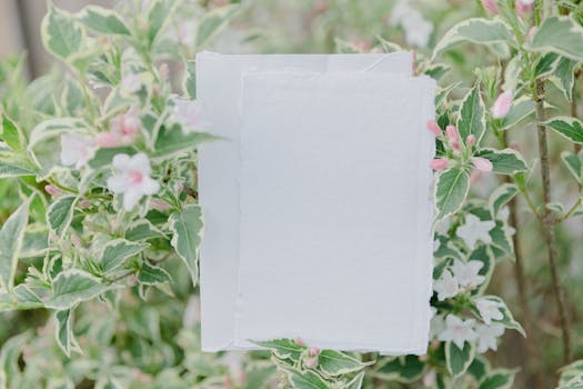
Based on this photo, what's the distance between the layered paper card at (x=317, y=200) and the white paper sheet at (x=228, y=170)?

I get 60 millimetres.

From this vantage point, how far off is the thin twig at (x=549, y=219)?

It's about 774 millimetres away.

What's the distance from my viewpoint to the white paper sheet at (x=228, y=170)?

I'd estimate 703 millimetres.

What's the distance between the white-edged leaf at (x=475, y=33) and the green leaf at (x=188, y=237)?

Roughly 216 millimetres in a straight line.

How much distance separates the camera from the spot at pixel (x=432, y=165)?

That's 681 millimetres.

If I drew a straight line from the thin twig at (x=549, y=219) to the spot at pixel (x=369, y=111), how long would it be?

Close to 172 millimetres.

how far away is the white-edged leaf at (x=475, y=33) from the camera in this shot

Estimated at 679 millimetres.

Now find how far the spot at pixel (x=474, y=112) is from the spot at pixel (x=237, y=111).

It's about 150 millimetres.

